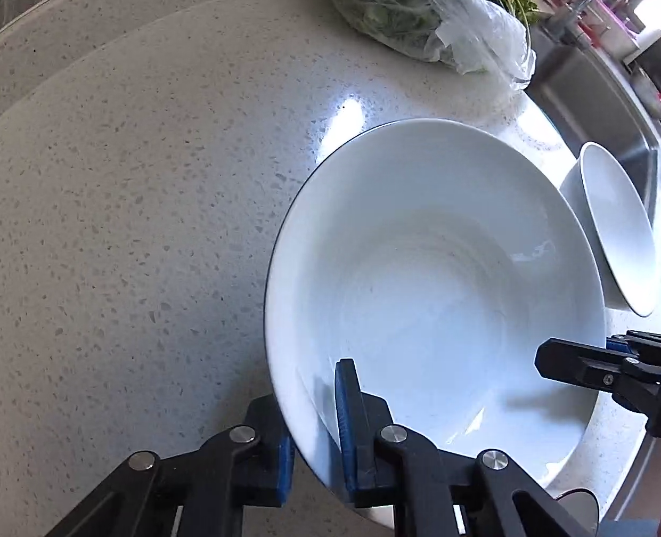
From where the picture was taken, the spot at pixel (374,146) is about 11.3 centimetres away.
For the spot at pixel (365,143) versus the spot at pixel (525,319), the deeper object is the spot at pixel (525,319).
The estimated depth of the spot at pixel (420,405) from the camera is 13.1 centimetres.
The distance between the lens and the spot at pixel (451,331) is 14.3 centimetres.
The vector from the spot at pixel (374,146) to the spot at pixel (388,443) has a length of 9.5 centimetres.
The distance from the camera to the spot at pixel (594,312) comes out to 12.8 centimetres.
The spot at pixel (388,443) is at a depth of 6.6 centimetres.
